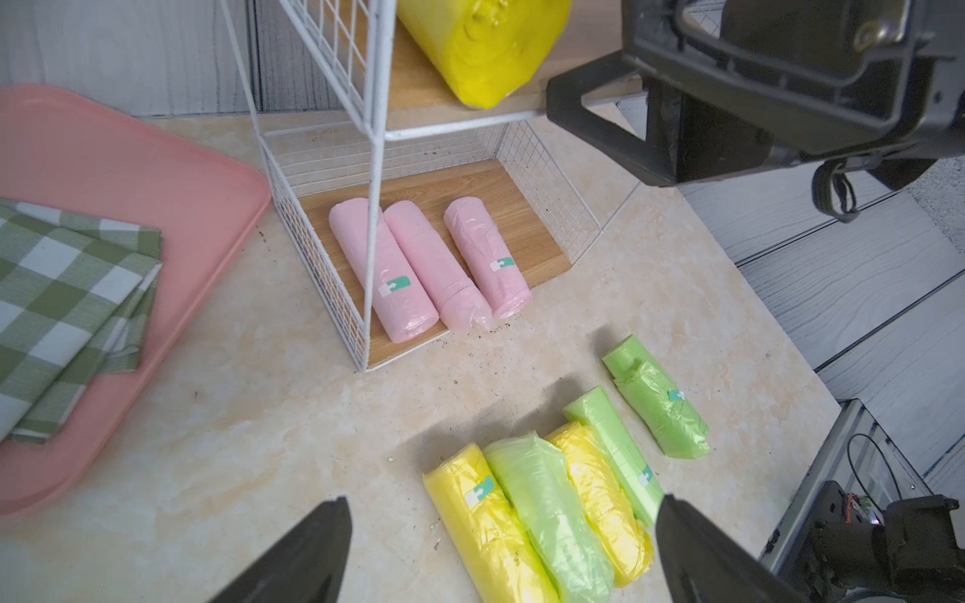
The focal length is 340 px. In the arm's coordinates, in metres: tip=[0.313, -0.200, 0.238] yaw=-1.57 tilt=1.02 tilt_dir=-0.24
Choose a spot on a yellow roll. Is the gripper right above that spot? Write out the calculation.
Yellow roll: pixel (477, 513)
Going straight down, the gripper lands at: (397, 518)
Offset right in the picture ≈ 0.054 m
Offset up in the picture ≈ 0.002 m
Picture right, in the arm's axes = (cos(yaw), sin(yaw)) = (cos(-1.57), sin(-1.57)) = (0.001, -1.000)
Picture up, in the arm's axes = (-sin(yaw), cos(yaw)) = (1.000, 0.001)
Move = offset right × picture right + offset up × picture up = 0.054 × (0.001, -1.000) + 0.002 × (1.000, 0.001) = (0.002, -0.054) m
Target = tip + move = (0.313, -0.200) + (0.002, -0.054) = (0.315, -0.254) m
Length of the move = √(0.002² + (-0.054)²) = 0.054 m
Lined up (within 0.02 m)? 0.054 ≥ 0.02, so no
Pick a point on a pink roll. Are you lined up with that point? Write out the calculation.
Pink roll: pixel (403, 306)
Going straight down, the gripper lands at: (397, 518)
Offset right in the picture ≈ -0.021 m
Offset up in the picture ≈ 0.150 m
Picture right, in the arm's axes = (cos(yaw), sin(yaw)) = (cos(-1.57), sin(-1.57)) = (0.001, -1.000)
Picture up, in the arm's axes = (-sin(yaw), cos(yaw)) = (1.000, 0.001)
Move = offset right × picture right + offset up × picture up = -0.021 × (0.001, -1.000) + 0.150 × (1.000, 0.001) = (0.150, 0.021) m
Target = tip + move = (0.313, -0.200) + (0.150, 0.021) = (0.463, -0.179) m
Length of the move = √(0.150² + 0.021²) = 0.151 m
Lined up (within 0.02 m)? 0.151 ≥ 0.02, so no
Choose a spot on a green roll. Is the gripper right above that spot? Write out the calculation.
Green roll: pixel (645, 384)
Going straight down, the gripper lands at: (397, 518)
Offset right in the picture ≈ 0.247 m
Offset up in the picture ≈ 0.121 m
Picture right, in the arm's axes = (cos(yaw), sin(yaw)) = (cos(-1.57), sin(-1.57)) = (0.001, -1.000)
Picture up, in the arm's axes = (-sin(yaw), cos(yaw)) = (1.000, 0.001)
Move = offset right × picture right + offset up × picture up = 0.247 × (0.001, -1.000) + 0.121 × (1.000, 0.001) = (0.121, -0.247) m
Target = tip + move = (0.313, -0.200) + (0.121, -0.247) = (0.434, -0.447) m
Length of the move = √(0.121² + (-0.247)²) = 0.275 m
Lined up (within 0.02 m)? 0.275 ≥ 0.02, so no
